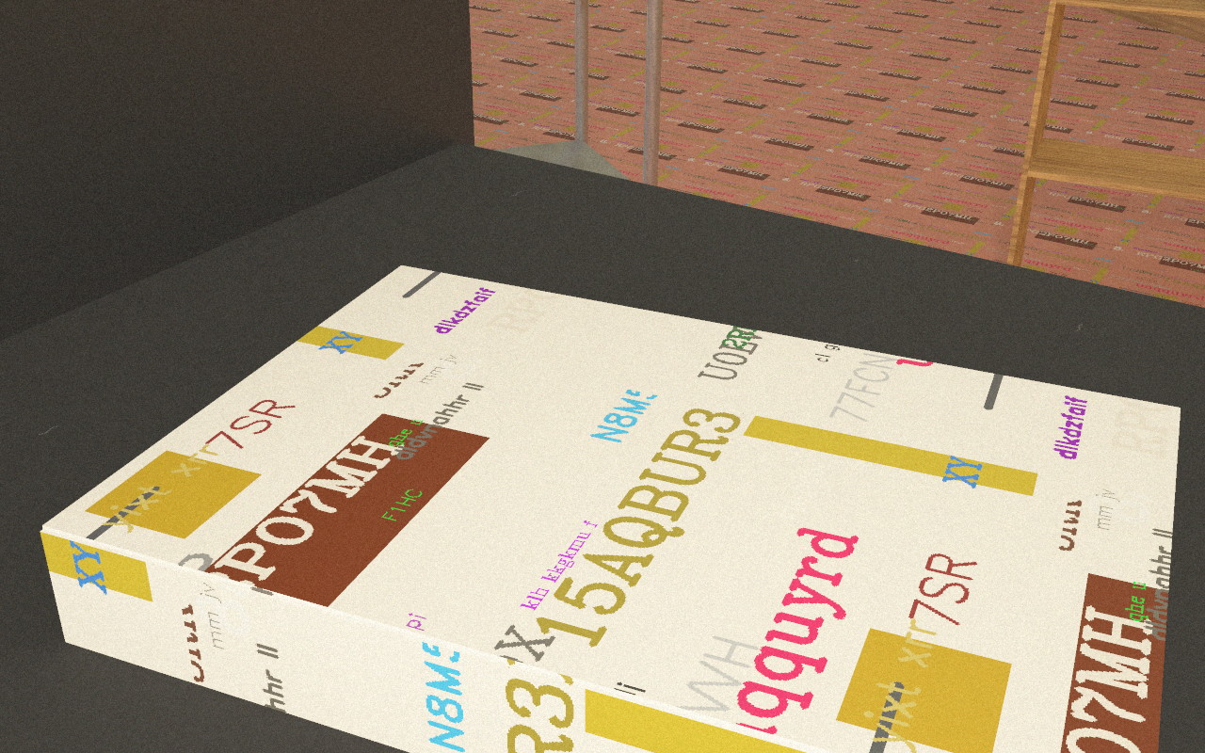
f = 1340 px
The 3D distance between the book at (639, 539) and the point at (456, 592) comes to 4.5 cm.
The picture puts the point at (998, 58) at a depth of 371.9 cm.
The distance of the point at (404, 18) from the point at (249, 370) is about 22.3 cm.
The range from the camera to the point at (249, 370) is 44.9 cm.
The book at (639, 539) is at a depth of 30.7 cm.
